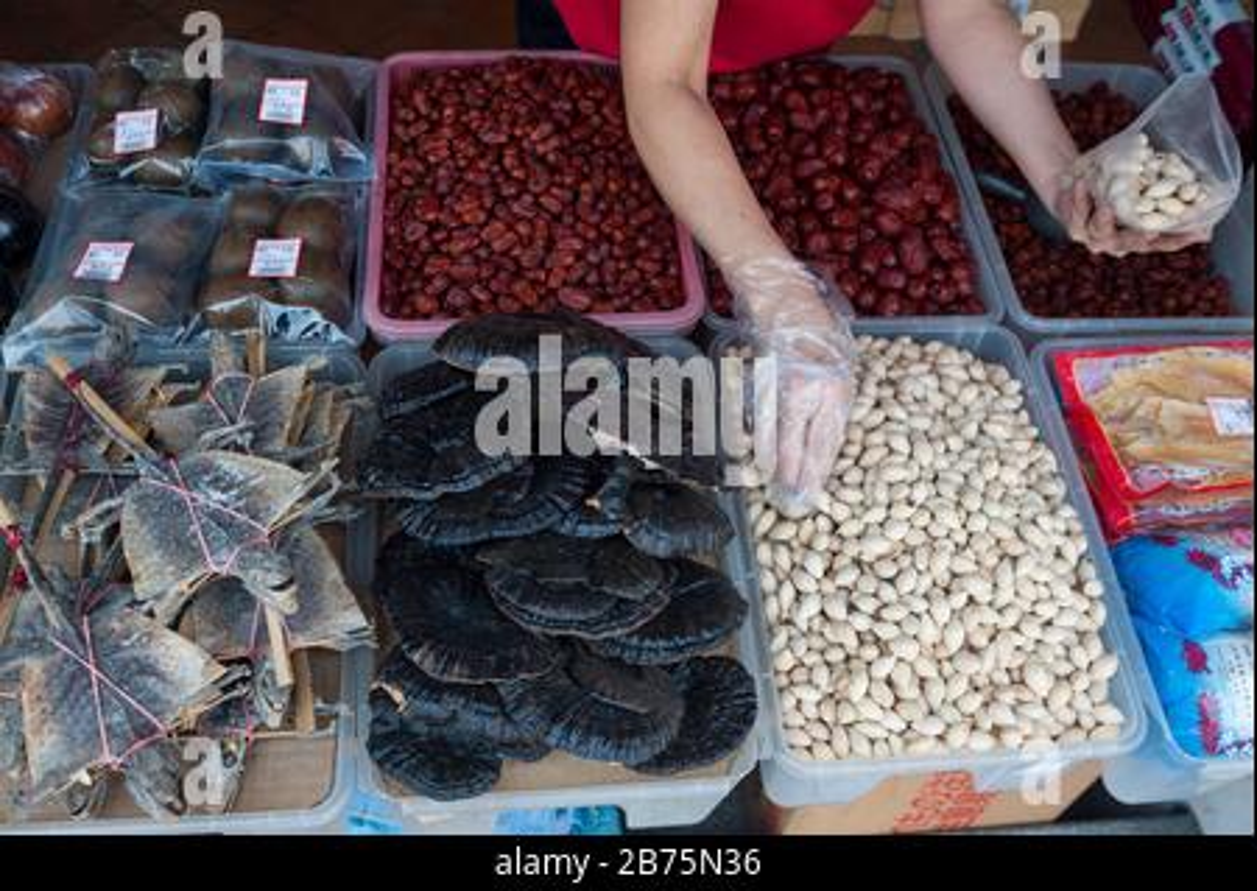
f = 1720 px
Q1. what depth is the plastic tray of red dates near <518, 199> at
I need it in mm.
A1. Roughly 1556 mm from the viewpoint.

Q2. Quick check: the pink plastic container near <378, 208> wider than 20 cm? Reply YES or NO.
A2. YES.

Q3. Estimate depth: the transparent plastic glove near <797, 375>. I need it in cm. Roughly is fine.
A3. I'd say 133 cm.

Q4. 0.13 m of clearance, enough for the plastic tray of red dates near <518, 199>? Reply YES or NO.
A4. NO.

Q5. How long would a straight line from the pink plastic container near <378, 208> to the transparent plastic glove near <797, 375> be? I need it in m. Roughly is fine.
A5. Around 0.47 m, point to point.

